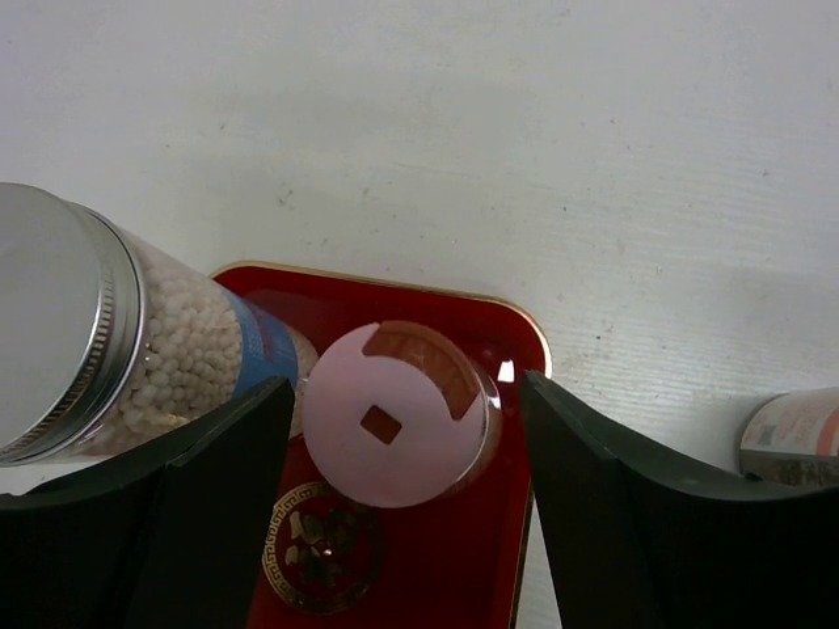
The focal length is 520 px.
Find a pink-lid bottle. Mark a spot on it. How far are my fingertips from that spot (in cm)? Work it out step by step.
Where the fingertips would meet: at (404, 386), depth ≈ 14.9 cm
Pink-lid bottle: at (393, 433), depth ≈ 12.7 cm
Ahead = object depth - fingertip depth = 12.7 - 14.9 = -2.2 cm
Right of the fingertips ≈ -0.2 cm
Down from the fingertips ≈ 0.9 cm
Total distance = √(ahead² + right² + down²) = √((-2.2)² + (-0.2)² + 0.9²) = 2.4 cm
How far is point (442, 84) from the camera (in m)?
0.274
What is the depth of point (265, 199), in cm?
27.0
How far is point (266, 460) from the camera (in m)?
0.125
